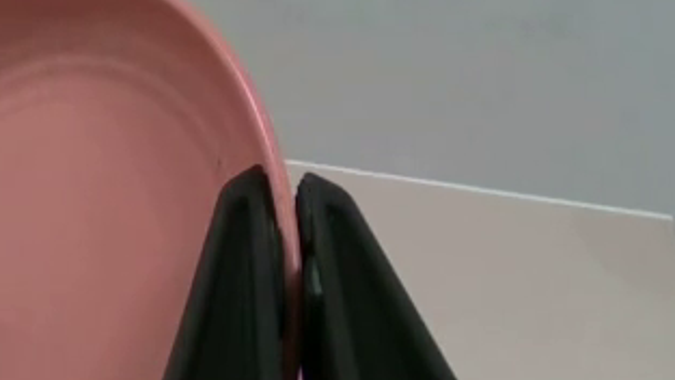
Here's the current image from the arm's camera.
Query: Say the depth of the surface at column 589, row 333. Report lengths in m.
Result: roughly 0.541 meters
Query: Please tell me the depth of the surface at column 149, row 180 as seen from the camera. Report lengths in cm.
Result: roughly 13.9 centimeters
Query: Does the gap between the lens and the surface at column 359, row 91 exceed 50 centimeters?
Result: yes
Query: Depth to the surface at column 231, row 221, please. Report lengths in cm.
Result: roughly 10.2 centimeters
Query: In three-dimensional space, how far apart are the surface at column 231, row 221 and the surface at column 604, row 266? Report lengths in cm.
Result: roughly 57.0 centimeters
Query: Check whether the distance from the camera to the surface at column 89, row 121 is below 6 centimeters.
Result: no
